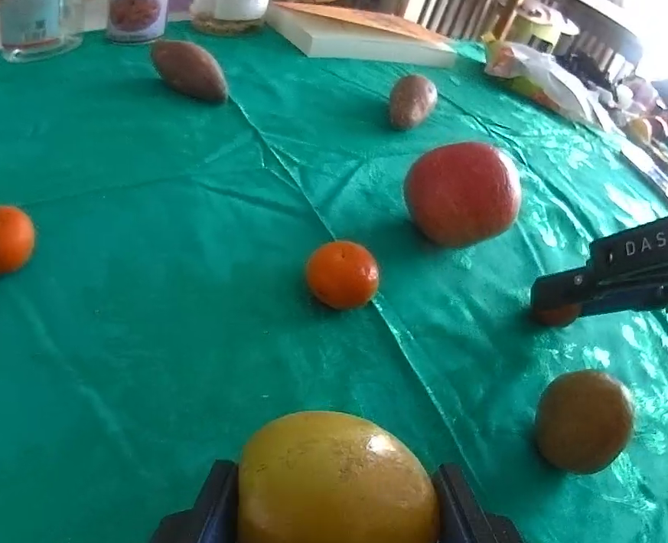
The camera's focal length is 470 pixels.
Say whether point <441, 420> is located less than 400 mm from the camera that shot this.
yes
Estimate, in the real 3D scene, the distance from point <584, 426> to point <368, 386>. Give it in mm. Digits only.
98
Along the viewing direction, how far away is point <490, 538>, in mm? Digits only.
69
